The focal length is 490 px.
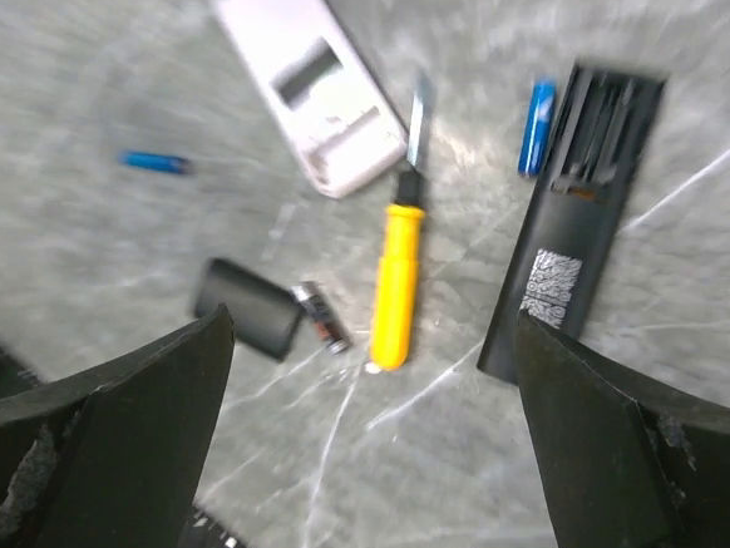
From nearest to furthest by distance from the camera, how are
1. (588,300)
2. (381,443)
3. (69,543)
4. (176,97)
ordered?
(69,543) < (588,300) < (381,443) < (176,97)

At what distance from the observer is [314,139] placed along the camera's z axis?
0.254 metres

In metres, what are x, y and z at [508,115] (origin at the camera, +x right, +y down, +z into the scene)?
(0.070, -0.077, 0.235)

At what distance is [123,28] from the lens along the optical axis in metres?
0.317

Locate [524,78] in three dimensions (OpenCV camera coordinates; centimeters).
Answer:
(7.7, -9.5, 23.2)

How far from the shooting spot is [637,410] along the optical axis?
7.7 centimetres

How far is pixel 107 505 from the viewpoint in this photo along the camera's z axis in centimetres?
8.8

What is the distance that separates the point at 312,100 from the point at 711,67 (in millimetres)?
184

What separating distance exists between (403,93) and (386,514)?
0.222 meters

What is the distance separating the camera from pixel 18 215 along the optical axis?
1.159 feet

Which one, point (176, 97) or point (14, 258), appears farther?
point (14, 258)

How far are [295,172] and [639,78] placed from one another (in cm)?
17.5

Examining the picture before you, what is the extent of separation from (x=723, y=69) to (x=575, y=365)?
0.187m

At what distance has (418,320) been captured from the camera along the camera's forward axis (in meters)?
0.254

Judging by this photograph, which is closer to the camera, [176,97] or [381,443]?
[381,443]

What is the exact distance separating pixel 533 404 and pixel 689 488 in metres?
0.067

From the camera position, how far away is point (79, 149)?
1.089 ft

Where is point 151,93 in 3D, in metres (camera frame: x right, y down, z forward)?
(-0.133, -0.113, 0.310)

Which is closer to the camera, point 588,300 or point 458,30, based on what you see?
point 588,300

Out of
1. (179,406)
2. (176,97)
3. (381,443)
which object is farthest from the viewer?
(176,97)

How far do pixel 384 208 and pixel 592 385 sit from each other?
0.180 meters

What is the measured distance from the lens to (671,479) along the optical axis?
6.6 cm

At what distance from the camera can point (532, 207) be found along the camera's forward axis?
0.222 m
